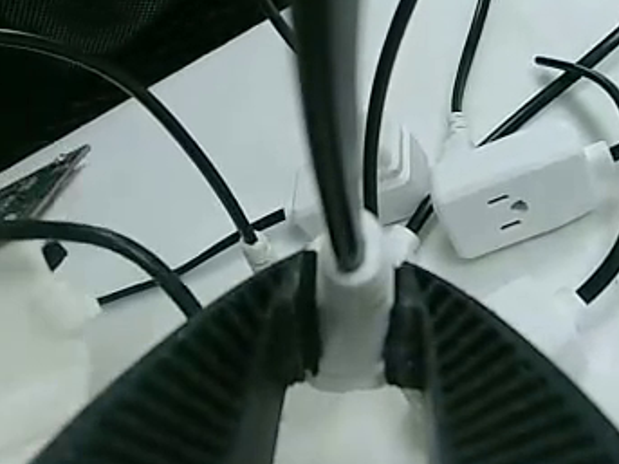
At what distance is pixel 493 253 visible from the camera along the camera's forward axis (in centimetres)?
27.1

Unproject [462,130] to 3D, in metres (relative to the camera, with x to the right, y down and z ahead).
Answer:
(0.058, -0.038, 0.304)

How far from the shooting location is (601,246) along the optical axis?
0.815ft

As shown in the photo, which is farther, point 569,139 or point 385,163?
point 385,163

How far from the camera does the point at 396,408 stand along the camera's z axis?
0.26m

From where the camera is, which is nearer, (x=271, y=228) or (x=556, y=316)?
(x=556, y=316)

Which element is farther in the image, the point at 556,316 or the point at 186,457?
the point at 556,316

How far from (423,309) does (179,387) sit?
0.121 ft

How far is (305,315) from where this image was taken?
12.6cm

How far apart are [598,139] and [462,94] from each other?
2.49 inches

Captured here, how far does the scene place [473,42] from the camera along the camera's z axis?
1.072 ft

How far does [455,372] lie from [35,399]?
278 millimetres

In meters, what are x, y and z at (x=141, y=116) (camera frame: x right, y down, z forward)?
(-0.089, -0.061, 0.436)

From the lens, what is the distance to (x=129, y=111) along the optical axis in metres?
0.45

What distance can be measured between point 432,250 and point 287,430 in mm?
76

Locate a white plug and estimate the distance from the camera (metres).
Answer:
(351,342), 0.127 metres

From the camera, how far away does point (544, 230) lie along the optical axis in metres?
0.26

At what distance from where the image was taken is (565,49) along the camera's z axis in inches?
11.97
